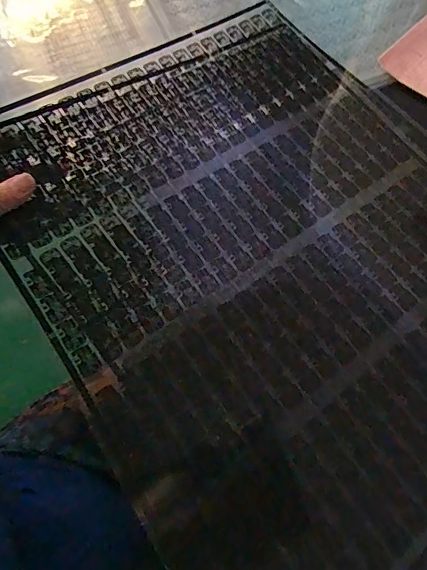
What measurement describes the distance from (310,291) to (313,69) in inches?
9.47

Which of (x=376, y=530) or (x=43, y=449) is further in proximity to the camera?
(x=43, y=449)

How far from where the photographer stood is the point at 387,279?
29.6 centimetres

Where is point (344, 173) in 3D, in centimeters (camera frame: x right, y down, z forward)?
(12.2, -10.3, 33.3)

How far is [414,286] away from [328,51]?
26.9 centimetres

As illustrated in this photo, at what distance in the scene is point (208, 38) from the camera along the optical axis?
38.3 centimetres

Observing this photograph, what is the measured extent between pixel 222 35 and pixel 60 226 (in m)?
0.251

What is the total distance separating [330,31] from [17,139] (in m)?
0.330

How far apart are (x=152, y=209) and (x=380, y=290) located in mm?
199

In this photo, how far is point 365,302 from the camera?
11.51 inches

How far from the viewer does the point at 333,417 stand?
26.8 cm

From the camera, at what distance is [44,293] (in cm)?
32.0

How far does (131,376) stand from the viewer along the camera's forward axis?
29.8 cm

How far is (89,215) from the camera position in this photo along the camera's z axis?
1.100 feet

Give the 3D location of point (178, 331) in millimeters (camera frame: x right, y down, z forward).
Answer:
(-21, 32, 304)

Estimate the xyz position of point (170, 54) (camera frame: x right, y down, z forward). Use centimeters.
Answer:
(-3.7, -22.5, 37.4)

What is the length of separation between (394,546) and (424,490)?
0.037 metres

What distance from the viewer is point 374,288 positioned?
0.295 meters

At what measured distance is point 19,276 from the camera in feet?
1.065

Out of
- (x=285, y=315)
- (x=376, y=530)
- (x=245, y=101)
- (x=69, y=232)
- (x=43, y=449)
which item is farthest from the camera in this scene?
(x=43, y=449)

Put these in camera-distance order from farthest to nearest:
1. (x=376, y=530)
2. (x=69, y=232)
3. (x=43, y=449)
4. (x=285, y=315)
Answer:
(x=43, y=449)
(x=69, y=232)
(x=285, y=315)
(x=376, y=530)

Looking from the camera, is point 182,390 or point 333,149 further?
point 333,149

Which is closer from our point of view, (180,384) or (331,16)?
(180,384)
